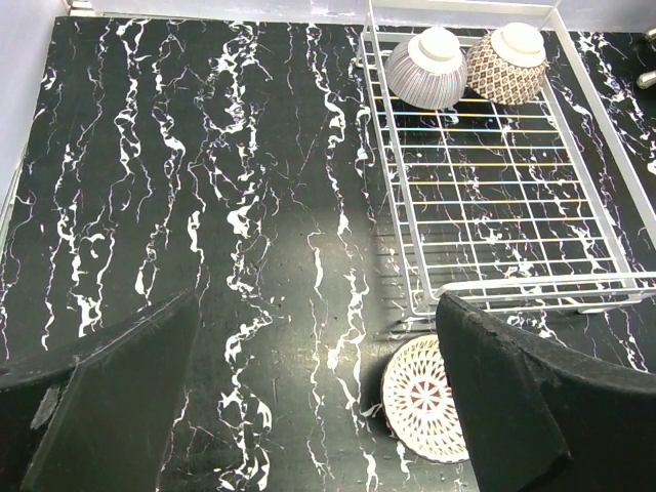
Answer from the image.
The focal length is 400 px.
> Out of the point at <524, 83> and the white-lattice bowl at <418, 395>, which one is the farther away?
point at <524, 83>
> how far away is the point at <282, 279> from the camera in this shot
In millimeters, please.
458
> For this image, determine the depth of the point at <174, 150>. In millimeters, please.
510
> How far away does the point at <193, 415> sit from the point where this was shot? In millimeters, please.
393
